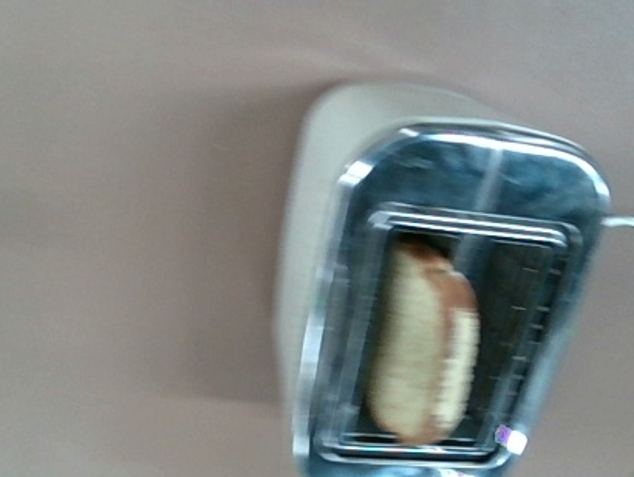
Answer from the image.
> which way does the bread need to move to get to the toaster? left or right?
right
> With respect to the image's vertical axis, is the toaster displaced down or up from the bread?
up
